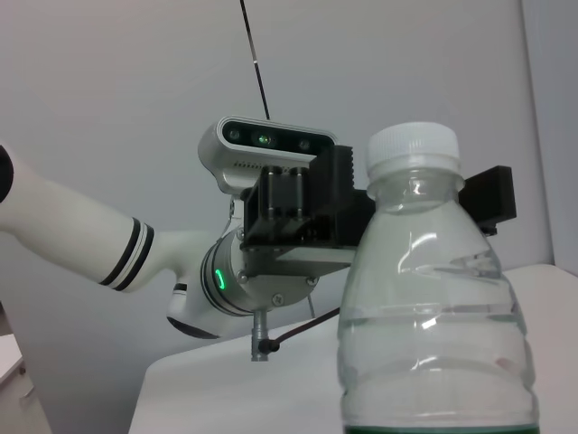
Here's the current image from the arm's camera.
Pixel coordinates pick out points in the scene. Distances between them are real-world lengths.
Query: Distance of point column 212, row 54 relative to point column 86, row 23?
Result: It comes to 15.2 cm.
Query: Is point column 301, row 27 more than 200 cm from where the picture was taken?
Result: No.
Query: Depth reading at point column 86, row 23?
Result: 66.3 cm, roughly.
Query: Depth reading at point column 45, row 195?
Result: About 37.9 cm.
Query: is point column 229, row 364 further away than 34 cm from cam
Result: Yes.
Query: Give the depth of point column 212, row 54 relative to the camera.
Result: Approximately 69.8 cm.
